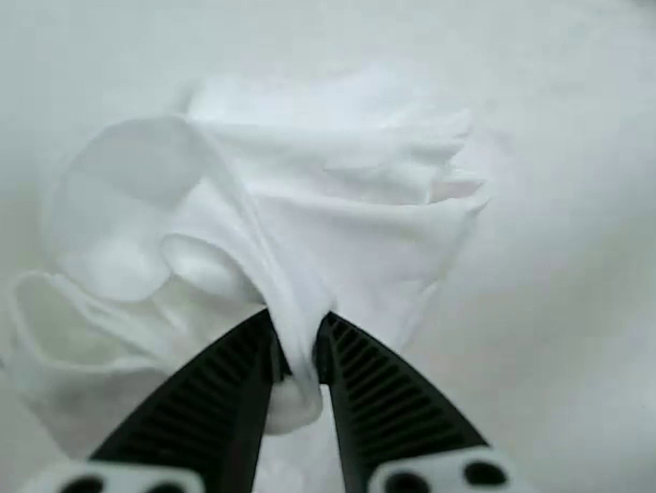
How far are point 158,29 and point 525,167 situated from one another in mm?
147

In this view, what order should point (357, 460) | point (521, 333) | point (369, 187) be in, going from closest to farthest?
1. point (357, 460)
2. point (369, 187)
3. point (521, 333)

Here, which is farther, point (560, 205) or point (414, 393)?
point (560, 205)

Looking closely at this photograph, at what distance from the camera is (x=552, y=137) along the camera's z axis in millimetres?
180

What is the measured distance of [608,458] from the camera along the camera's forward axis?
0.20 metres

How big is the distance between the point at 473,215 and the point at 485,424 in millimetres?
89

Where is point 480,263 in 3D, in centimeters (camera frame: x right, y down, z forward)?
(6.0, 0.7, 19.1)

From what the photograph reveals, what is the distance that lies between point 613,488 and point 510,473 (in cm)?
17.9

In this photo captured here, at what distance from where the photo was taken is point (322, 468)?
0.20 meters

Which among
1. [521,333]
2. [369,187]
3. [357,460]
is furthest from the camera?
[521,333]

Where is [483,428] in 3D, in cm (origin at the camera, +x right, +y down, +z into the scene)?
(6.6, 7.7, 20.6)

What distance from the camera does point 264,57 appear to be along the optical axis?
183 mm

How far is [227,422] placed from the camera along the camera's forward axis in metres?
0.09

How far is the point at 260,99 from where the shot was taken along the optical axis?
0.592 feet

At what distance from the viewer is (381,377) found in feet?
0.32

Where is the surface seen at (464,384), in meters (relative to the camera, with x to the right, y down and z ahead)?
(0.056, 0.057, 0.201)

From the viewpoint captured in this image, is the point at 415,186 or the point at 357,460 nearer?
the point at 357,460

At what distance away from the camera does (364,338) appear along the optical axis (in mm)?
110

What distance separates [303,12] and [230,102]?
0.04m

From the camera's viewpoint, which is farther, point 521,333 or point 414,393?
point 521,333

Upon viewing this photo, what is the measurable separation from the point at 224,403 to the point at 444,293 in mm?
124

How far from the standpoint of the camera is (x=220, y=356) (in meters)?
0.10

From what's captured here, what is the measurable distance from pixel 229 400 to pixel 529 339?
14.5 centimetres
